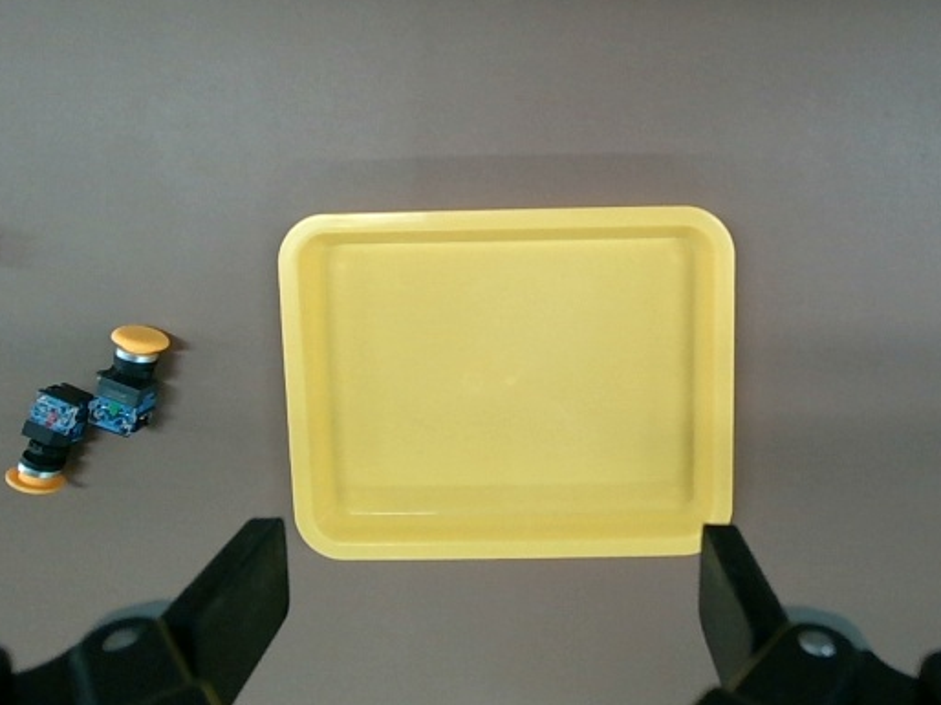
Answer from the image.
Distance from the claw tips to the yellow tray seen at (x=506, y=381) is estimated at thirty-nine centimetres.
